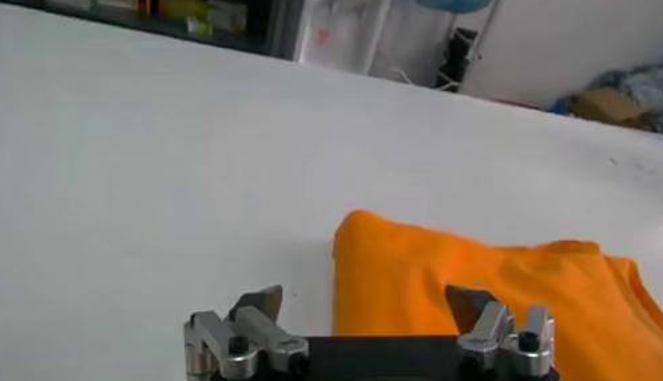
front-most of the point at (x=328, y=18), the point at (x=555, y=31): point at (x=328, y=18)
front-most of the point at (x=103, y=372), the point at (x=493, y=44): point at (x=103, y=372)
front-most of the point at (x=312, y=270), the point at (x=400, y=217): point at (x=312, y=270)
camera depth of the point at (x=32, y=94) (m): 0.40
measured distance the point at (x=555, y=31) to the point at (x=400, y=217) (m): 2.12
